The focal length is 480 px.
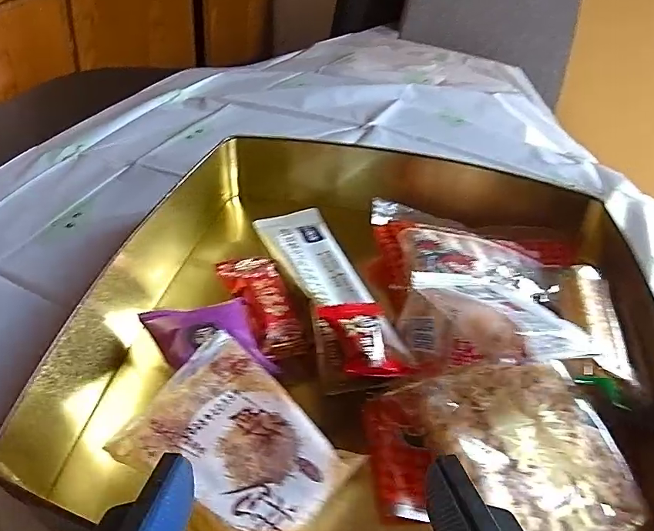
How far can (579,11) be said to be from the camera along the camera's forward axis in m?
0.774

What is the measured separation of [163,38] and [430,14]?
1.984 ft

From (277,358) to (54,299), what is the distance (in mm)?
157

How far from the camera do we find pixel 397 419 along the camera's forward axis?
0.190m

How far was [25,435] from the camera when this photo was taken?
0.147 metres

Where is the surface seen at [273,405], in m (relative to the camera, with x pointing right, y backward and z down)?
(-0.021, -0.177, 0.054)

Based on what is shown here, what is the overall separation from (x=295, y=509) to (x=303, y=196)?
9.32 inches

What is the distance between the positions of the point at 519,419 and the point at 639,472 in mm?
83

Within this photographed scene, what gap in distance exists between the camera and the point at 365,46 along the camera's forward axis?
0.801m

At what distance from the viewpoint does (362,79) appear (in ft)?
1.985

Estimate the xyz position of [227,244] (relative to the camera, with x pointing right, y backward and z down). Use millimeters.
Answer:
(-65, -307, -15)

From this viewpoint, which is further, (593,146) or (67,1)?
(593,146)

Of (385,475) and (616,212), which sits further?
(616,212)

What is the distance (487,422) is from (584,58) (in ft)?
3.071

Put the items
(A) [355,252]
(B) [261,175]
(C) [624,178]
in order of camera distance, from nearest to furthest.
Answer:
(A) [355,252] < (B) [261,175] < (C) [624,178]

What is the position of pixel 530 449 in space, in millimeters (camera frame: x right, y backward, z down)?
(80, -162, 69)

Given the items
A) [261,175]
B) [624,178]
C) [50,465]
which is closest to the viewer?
[50,465]

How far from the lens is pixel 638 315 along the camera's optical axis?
0.730ft

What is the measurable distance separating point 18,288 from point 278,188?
0.198 m

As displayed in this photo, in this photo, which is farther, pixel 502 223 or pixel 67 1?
pixel 67 1

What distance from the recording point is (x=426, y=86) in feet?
1.809

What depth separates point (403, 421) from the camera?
18.9cm

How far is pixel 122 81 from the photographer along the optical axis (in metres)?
0.632
